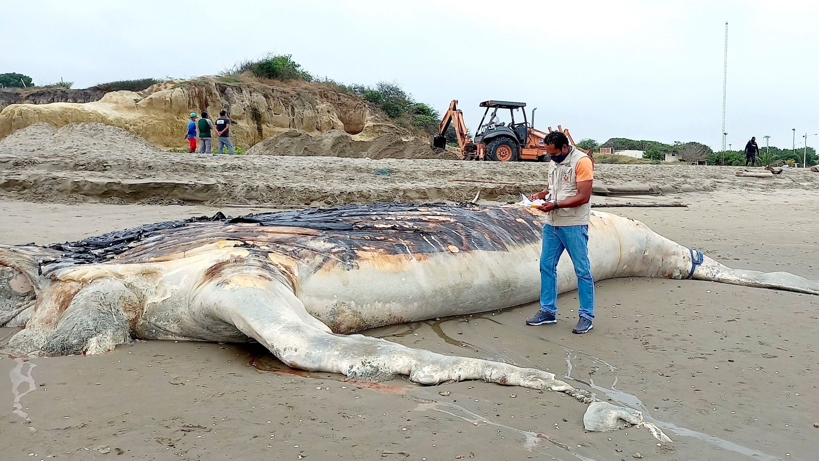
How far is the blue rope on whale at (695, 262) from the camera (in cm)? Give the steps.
Edges: (693, 248), (689, 278)
Real size ≈ 29.2 cm
Apparent size = √((693 − 689)² + (278 − 248)²) = 30 px
Focal length ≈ 600 px
Distance = focal length × real size ÷ apparent size = 600 × 29.2 ÷ 30 = 584.0 cm
